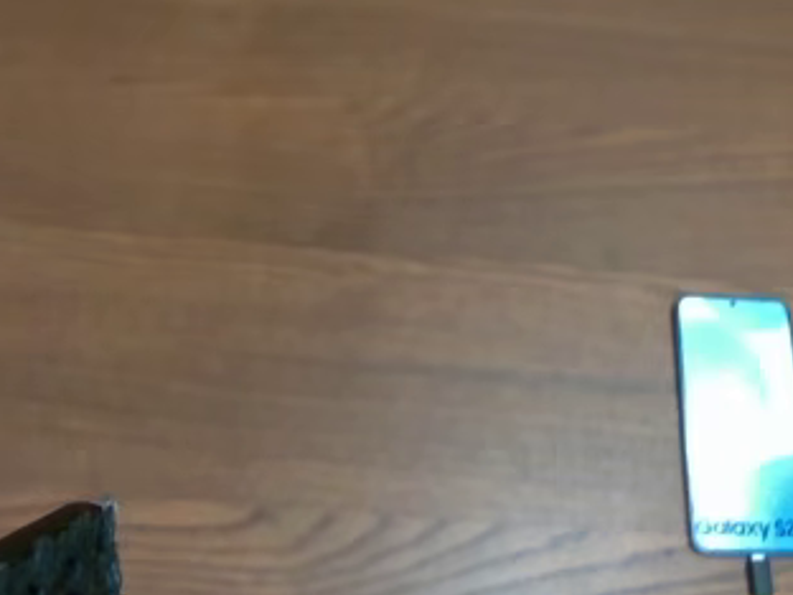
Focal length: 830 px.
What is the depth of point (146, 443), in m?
0.46
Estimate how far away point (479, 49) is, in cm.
61.3
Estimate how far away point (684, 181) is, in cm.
57.9
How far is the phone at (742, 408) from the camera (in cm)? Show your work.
True size ≈ 15.6 cm
Opposite edges: (732, 296), (757, 552)
Size in pixels = sqrt((757 - 732)^2 + (552 - 296)^2) = 257 px
Distance = focal length * true size / size in pixels = 830 * 15.6 / 257 = 50.4 cm
